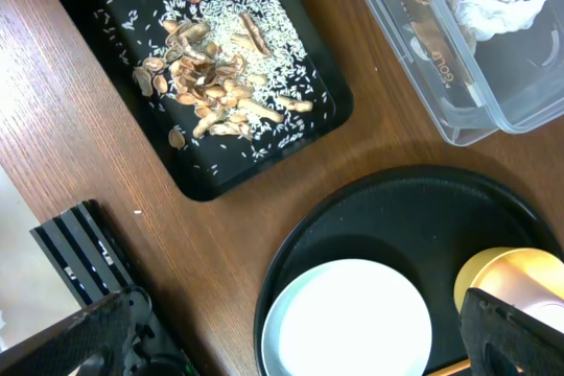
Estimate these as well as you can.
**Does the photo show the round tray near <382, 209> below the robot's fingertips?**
no

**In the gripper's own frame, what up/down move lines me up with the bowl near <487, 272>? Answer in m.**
0.158 m down

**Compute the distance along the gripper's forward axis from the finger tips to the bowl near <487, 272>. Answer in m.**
0.205 m

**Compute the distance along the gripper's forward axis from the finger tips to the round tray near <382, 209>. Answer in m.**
0.256 m

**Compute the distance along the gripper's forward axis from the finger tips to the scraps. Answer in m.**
0.282 m

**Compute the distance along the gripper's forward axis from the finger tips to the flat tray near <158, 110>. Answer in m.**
0.271 m

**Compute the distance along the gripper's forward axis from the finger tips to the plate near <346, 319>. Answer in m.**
0.207 m

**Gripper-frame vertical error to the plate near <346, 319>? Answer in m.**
0.227 m down

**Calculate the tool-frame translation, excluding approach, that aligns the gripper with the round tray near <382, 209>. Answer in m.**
0.091 m to the right; 0.113 m down

